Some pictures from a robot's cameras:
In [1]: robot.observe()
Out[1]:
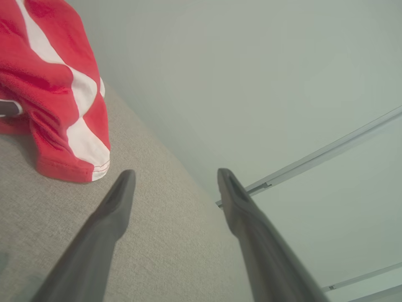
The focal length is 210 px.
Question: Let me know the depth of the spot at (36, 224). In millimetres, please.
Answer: 143 millimeters.

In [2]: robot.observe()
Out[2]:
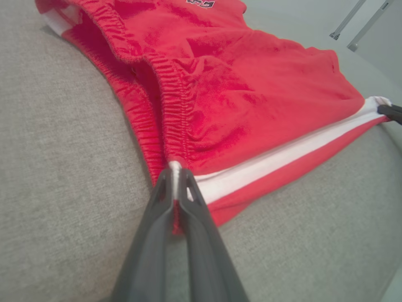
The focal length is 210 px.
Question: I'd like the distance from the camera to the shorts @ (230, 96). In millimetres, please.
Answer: 159 millimeters.

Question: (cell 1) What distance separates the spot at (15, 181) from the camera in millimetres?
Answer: 145 millimeters.

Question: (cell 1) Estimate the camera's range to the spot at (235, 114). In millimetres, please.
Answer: 749 millimeters.

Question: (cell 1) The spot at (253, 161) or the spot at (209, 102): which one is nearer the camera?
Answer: The spot at (209, 102).

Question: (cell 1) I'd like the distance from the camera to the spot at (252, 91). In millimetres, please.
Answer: 716 millimeters.

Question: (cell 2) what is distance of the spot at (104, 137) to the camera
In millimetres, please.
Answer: 111 millimeters.

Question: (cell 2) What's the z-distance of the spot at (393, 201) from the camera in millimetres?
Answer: 199 millimeters.

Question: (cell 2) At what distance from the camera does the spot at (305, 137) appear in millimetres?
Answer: 181 millimeters.

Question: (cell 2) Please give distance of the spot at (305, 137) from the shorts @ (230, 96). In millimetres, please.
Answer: 74 millimeters.

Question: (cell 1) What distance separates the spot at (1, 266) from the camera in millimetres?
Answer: 113 millimeters.

